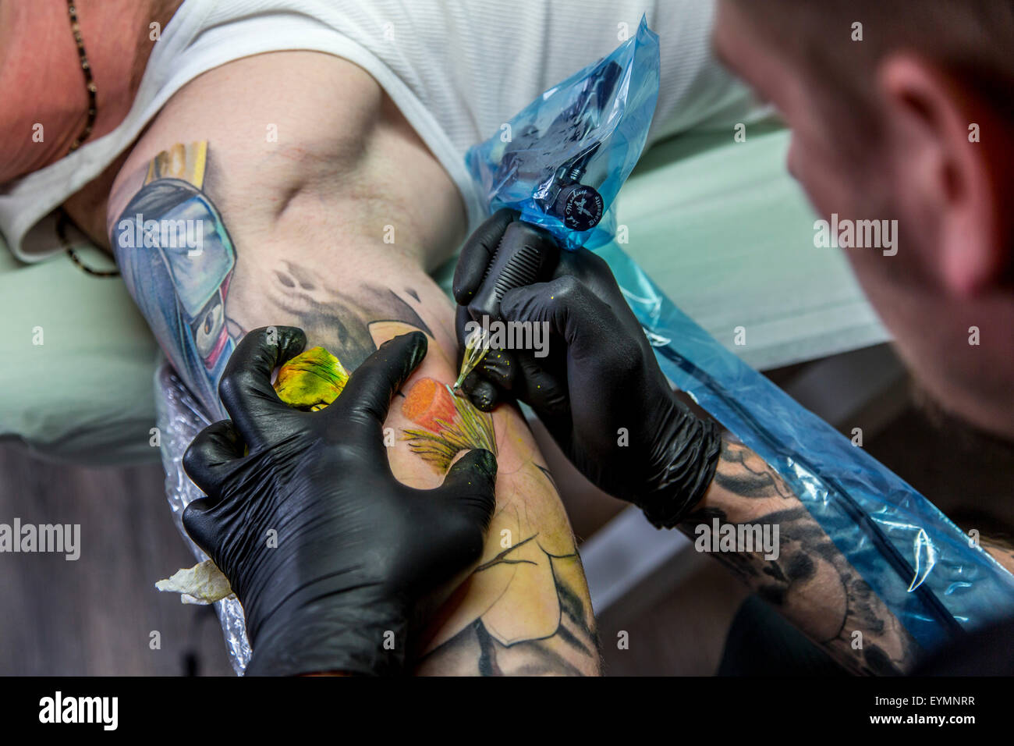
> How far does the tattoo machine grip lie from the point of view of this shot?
~16.1 inches
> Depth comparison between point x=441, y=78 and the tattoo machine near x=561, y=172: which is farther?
Point x=441, y=78
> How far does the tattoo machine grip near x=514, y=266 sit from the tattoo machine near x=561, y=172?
~1.6 inches
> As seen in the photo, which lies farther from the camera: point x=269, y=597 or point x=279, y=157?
Point x=279, y=157
